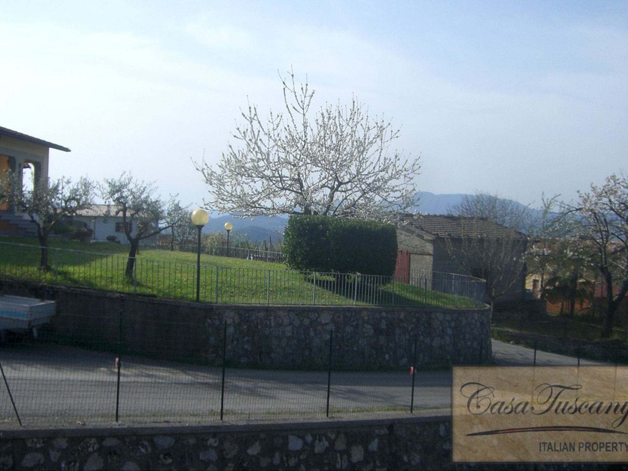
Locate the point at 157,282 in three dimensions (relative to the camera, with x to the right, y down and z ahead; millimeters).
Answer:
(-4184, 1245, 15949)

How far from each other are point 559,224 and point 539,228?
2.46 metres

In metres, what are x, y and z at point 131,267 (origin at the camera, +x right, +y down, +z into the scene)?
(-4.93, 0.87, 16.14)

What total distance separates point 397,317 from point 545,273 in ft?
58.2

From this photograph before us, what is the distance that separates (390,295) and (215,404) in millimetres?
8789

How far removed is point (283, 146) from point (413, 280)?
9.46 meters

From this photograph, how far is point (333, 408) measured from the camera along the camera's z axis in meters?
10.7

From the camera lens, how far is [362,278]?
17627 mm

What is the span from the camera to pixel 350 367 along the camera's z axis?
641 inches

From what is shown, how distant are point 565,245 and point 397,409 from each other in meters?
22.2

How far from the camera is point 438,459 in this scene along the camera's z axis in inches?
428

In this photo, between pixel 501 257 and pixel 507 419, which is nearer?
pixel 507 419

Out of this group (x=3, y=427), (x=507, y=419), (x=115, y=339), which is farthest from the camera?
(x=115, y=339)

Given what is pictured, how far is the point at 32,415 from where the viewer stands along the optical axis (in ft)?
27.5

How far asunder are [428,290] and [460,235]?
1480 cm

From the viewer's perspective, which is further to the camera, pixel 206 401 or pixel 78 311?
pixel 78 311

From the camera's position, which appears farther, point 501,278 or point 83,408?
point 501,278

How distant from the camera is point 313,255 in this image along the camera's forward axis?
19238 millimetres

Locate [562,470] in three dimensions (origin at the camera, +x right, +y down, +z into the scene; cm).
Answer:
(488, 463, 1191)

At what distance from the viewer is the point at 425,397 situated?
12.9m

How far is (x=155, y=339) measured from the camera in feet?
46.3

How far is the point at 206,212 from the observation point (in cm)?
1579

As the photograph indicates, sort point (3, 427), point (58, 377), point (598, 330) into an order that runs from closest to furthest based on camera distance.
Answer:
point (3, 427)
point (58, 377)
point (598, 330)
